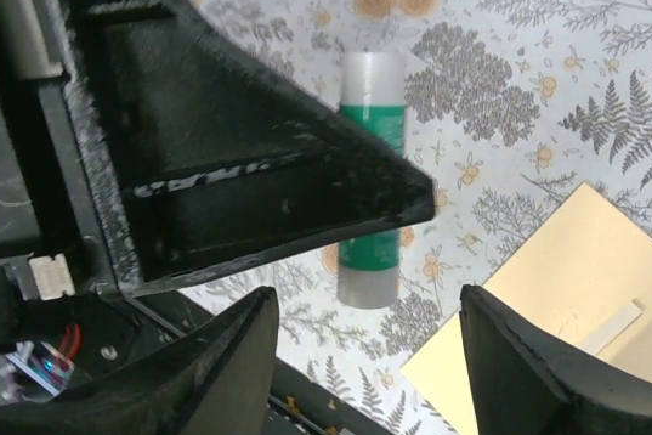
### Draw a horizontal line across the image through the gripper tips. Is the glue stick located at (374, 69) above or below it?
Above

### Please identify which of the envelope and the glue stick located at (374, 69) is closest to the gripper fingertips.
The glue stick

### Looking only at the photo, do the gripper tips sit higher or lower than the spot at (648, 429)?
Higher

